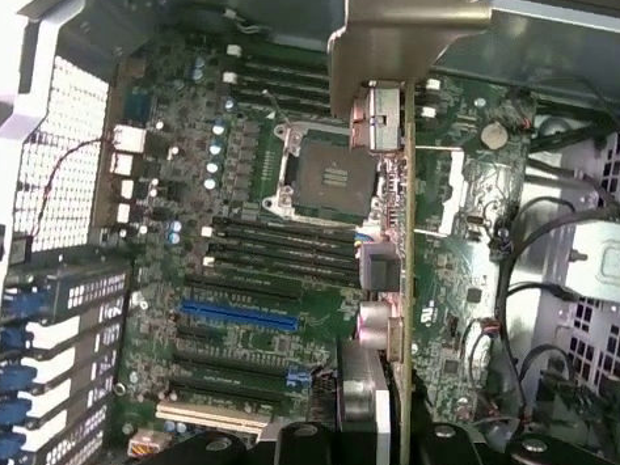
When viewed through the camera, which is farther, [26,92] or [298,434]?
[26,92]

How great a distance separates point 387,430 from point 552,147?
35.0 cm

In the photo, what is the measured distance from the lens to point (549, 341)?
1.320 feet

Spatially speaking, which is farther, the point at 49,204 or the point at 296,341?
the point at 296,341

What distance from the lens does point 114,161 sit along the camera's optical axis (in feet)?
1.227

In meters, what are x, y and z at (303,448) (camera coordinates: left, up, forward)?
(0.001, -0.042, 0.100)

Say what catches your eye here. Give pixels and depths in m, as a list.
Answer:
- motherboard (251,351): 0.404 m
- gpu (389,117): 0.118 m

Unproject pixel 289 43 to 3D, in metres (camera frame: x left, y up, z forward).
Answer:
(0.015, 0.141, 0.388)

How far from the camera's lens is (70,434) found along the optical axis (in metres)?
0.345

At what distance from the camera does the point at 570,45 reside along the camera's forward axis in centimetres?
27.3

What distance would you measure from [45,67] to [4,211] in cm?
7.5

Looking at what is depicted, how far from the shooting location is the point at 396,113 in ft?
0.384

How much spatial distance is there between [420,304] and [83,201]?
25.2 cm

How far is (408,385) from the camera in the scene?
0.377 ft

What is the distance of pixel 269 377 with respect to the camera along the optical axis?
402 mm

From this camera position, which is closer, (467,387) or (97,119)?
(97,119)

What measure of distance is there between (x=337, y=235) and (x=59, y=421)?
0.222 meters

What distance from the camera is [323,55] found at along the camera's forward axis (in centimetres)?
38.9
